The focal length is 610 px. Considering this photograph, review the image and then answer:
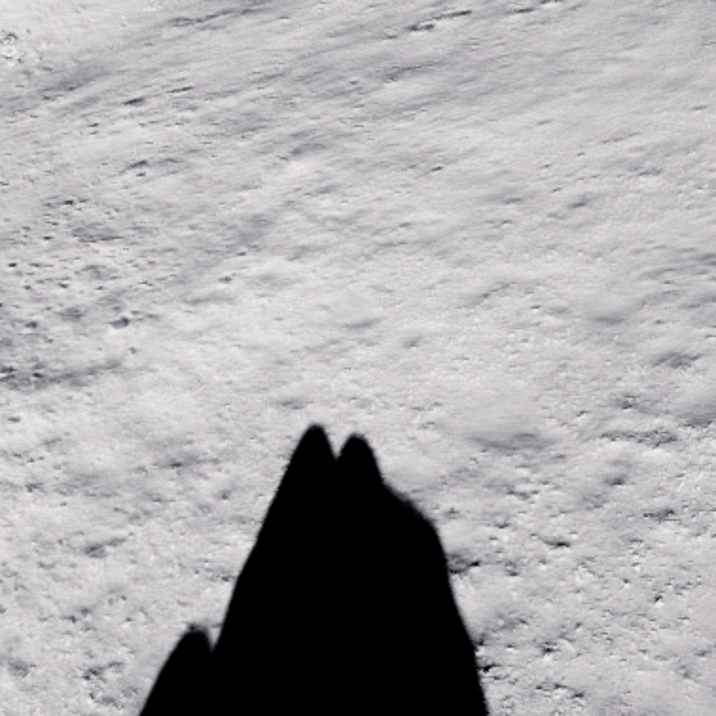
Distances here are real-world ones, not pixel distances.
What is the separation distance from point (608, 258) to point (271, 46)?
17417mm

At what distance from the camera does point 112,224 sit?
54.9ft

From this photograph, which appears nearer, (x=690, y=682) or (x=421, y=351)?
(x=690, y=682)

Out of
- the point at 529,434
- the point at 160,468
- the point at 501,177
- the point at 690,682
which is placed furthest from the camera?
the point at 501,177

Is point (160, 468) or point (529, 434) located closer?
point (529, 434)

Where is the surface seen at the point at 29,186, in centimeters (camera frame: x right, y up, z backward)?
(-1127, 586, -1979)

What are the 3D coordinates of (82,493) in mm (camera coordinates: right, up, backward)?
(-5084, -2497, -10689)

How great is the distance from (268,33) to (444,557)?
2301cm

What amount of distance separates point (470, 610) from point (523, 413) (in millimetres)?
3015

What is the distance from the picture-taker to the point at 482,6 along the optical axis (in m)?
19.3

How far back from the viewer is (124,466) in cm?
1093

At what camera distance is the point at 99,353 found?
1324cm

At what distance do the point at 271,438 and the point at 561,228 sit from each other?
655cm

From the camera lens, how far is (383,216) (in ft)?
44.7

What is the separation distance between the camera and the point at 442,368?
10.3 m

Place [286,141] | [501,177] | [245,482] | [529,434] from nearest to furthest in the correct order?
[529,434]
[245,482]
[501,177]
[286,141]

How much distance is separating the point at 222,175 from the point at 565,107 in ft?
29.3

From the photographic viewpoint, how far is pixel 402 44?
19.2 m

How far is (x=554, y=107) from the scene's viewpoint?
1430cm

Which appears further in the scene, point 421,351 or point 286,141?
point 286,141

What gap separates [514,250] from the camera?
38.1ft

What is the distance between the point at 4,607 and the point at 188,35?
2682 centimetres

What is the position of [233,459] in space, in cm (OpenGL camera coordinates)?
(-218, -177, -1034)
